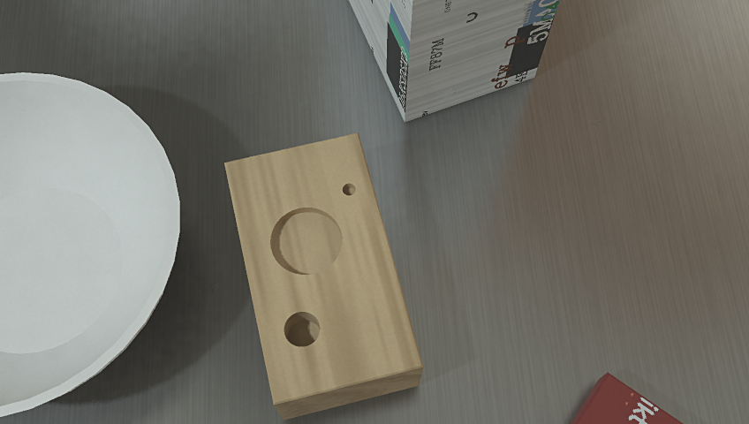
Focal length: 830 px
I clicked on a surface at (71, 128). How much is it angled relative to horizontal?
~55 deg
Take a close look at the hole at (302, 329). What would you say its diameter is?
~1 centimetre
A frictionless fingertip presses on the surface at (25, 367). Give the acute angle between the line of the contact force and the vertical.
~38 deg
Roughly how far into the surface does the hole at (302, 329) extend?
~1 centimetre
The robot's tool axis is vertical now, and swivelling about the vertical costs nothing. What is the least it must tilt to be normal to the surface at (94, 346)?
~47 deg
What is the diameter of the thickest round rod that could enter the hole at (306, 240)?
~2 centimetres
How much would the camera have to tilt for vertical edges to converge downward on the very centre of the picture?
~23 deg
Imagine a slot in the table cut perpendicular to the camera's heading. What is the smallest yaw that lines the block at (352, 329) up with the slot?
~76 deg
